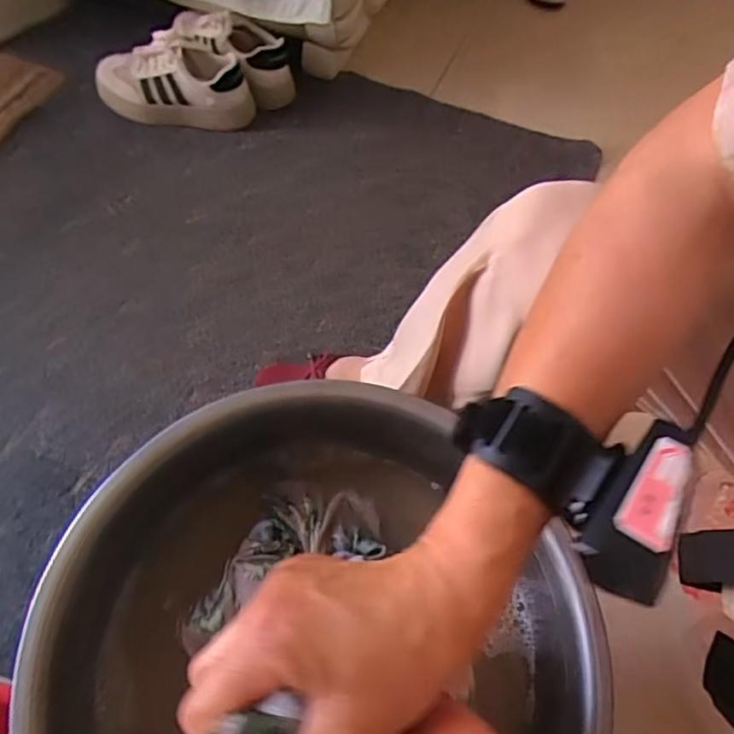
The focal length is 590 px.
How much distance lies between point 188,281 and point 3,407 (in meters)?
0.277

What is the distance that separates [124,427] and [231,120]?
546mm

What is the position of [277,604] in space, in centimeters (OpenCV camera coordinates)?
(-3.3, 8.9, 21.8)

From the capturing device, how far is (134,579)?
43.9cm

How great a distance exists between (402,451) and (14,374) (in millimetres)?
540

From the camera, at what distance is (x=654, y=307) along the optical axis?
24.0cm

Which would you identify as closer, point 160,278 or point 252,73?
point 160,278

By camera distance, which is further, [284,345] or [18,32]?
[18,32]

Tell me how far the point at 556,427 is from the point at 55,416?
0.659 meters

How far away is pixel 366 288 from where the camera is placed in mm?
834

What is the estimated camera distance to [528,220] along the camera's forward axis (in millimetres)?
312

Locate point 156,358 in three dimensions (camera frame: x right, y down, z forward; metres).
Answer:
(-0.274, -0.011, 0.762)

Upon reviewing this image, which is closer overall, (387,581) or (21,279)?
(387,581)

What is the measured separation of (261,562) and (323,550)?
4.9 centimetres

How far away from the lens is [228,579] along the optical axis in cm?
44.6

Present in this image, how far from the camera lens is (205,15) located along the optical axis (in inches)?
37.69

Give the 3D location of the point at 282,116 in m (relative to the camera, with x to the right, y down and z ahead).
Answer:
(-0.142, -0.425, 0.993)

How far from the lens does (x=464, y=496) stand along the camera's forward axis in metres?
0.241

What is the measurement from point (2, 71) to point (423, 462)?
3.306 feet

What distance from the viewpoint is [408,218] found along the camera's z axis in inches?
35.26

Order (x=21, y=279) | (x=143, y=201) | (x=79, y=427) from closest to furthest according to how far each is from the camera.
(x=79, y=427) → (x=21, y=279) → (x=143, y=201)

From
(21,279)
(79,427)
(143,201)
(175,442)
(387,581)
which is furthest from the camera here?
(143,201)

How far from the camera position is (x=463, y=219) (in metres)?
0.892
